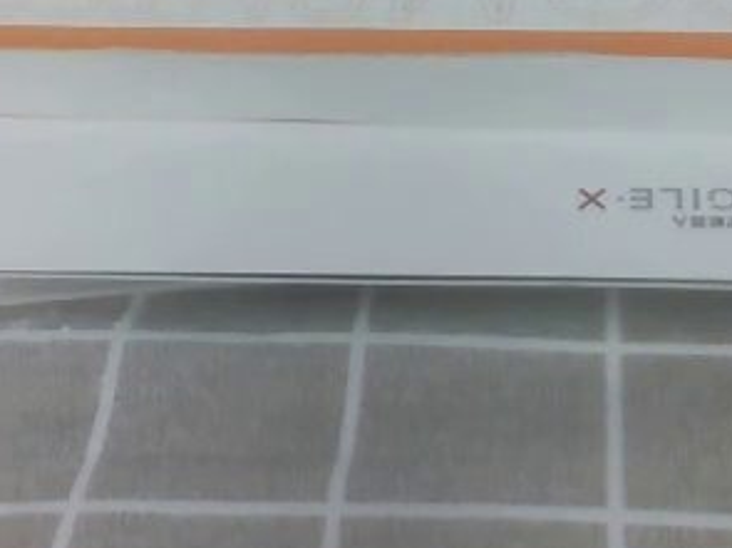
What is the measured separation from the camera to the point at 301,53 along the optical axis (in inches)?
11.27

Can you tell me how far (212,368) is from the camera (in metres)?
0.289

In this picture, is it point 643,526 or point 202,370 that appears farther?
point 202,370

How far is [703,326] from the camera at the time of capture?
278 millimetres

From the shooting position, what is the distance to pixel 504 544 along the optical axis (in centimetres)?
25.4

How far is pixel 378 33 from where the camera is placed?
287 millimetres

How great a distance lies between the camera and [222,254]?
28.1 centimetres

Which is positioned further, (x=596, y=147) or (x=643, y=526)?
(x=596, y=147)

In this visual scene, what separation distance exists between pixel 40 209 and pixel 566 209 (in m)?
0.102

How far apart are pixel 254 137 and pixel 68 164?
0.038m

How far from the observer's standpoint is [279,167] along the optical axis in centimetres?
29.3

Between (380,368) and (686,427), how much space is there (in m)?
0.056

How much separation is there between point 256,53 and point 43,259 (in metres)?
0.057

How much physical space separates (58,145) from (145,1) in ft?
0.113

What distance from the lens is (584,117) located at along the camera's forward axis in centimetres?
28.6

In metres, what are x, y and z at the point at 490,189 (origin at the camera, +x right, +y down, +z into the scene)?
(0.023, -0.016, 0.282)

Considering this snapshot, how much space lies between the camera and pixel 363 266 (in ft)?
0.901

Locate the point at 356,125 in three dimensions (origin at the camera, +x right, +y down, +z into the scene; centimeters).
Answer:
(-0.2, -3.0, 29.7)

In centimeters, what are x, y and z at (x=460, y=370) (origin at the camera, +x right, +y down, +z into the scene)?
(1.7, 1.8, 27.9)

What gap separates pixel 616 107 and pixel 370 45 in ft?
0.158
